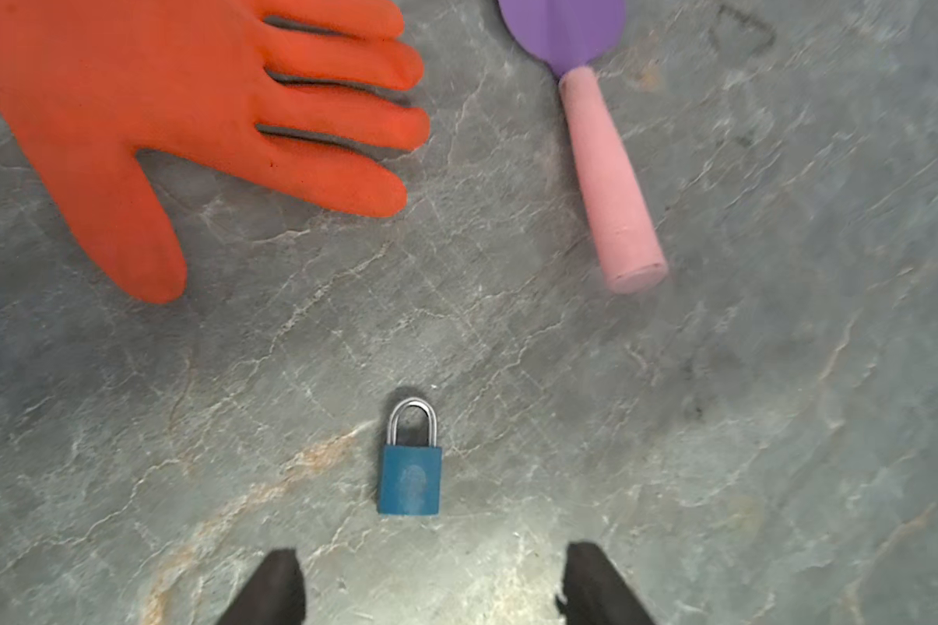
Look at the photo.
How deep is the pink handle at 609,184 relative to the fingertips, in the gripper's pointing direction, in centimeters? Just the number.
16.0
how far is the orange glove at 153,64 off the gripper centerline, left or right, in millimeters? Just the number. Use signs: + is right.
-98
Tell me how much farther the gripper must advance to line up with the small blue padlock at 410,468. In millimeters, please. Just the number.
92
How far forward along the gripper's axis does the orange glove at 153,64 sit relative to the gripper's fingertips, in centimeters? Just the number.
14.6
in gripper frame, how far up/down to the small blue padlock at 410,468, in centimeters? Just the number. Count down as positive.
6.6
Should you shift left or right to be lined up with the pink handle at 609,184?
right
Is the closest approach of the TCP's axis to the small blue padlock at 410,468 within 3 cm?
No
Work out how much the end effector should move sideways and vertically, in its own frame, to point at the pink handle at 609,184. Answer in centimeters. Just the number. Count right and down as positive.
8.3, -2.1
